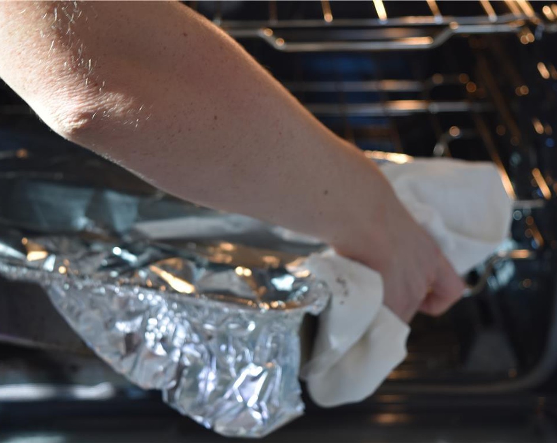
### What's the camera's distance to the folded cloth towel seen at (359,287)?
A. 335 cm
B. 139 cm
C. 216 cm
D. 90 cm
D

